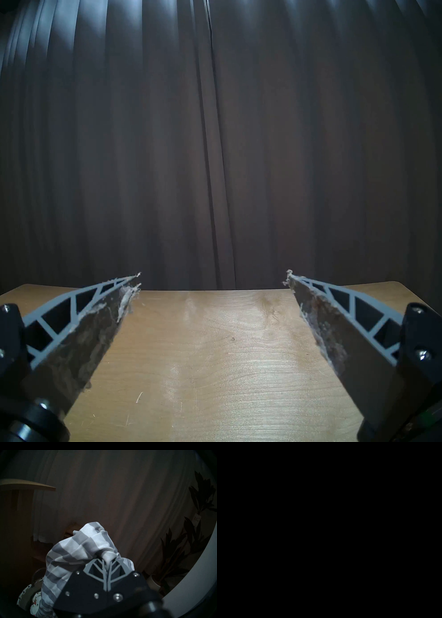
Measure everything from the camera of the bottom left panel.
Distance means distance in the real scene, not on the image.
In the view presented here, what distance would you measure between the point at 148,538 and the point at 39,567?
1.273 m

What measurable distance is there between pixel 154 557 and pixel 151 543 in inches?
9.93

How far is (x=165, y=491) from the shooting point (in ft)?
2.735

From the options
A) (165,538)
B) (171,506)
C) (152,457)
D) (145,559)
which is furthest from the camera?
(145,559)

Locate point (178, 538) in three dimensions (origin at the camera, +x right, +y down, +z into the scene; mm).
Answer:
(744, 53, 760)

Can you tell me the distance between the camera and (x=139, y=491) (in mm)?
839

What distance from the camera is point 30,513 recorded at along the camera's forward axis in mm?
333

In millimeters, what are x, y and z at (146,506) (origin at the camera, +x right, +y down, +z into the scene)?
(437, -305, 896)

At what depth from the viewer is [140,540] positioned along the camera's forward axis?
1044 mm

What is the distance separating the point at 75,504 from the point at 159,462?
1.068 m

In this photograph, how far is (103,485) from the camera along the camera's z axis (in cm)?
85.9

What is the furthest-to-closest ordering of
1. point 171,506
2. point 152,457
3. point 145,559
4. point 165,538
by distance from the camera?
point 145,559, point 165,538, point 171,506, point 152,457

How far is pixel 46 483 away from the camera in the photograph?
2.618 ft

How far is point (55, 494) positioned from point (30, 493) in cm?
68.9

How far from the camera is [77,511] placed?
0.957 m

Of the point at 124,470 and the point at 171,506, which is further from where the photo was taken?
the point at 171,506

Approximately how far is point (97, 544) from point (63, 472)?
3.484 feet

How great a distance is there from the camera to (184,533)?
2.323ft

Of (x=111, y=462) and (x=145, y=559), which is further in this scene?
(x=145, y=559)

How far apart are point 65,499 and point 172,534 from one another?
141.1 cm

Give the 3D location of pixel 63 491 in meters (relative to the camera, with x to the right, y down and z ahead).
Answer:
(-0.492, -0.466, 0.858)

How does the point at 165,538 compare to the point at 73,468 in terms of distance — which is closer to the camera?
the point at 73,468

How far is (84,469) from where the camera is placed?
79.1cm
